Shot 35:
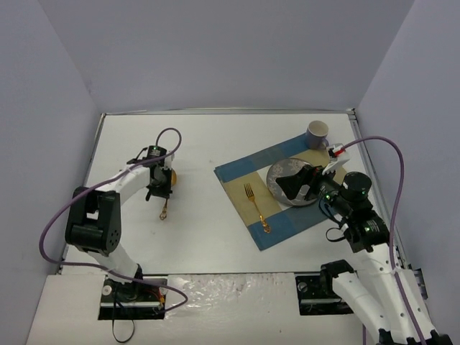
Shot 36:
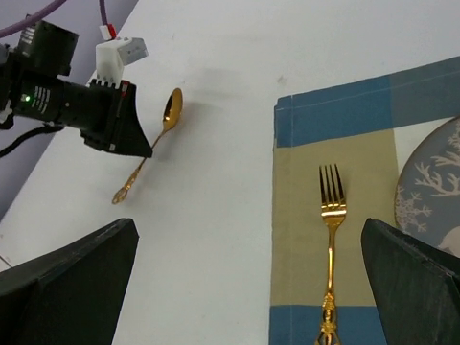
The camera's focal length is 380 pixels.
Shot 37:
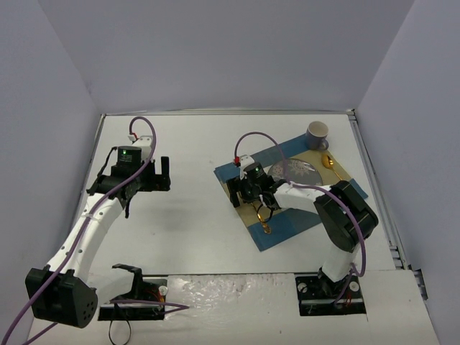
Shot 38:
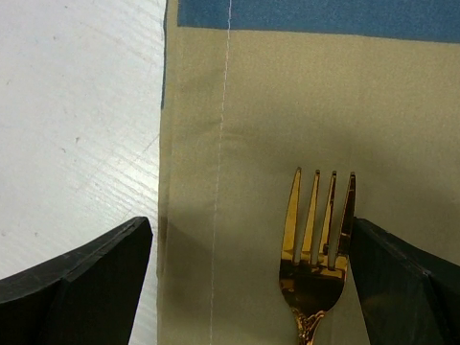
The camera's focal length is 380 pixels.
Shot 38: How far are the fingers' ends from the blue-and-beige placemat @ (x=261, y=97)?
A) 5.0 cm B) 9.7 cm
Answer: A
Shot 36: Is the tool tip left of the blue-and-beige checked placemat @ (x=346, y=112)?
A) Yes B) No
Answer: A
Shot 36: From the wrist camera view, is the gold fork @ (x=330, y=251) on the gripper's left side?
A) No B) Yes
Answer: A
